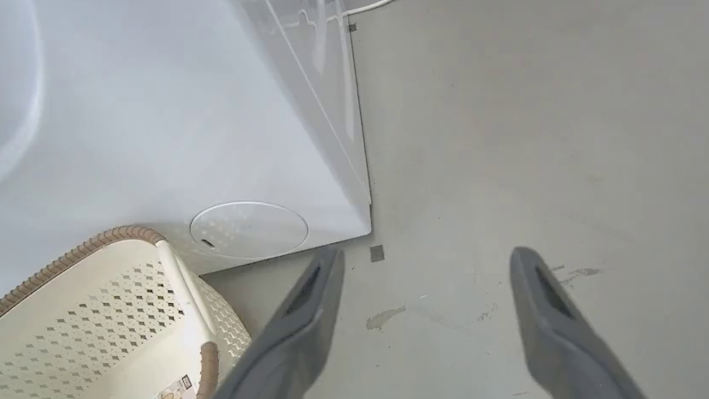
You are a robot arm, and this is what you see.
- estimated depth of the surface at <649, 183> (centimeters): 43.1
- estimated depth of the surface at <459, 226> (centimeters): 47.9
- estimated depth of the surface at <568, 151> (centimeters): 48.6
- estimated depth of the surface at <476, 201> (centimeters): 48.9
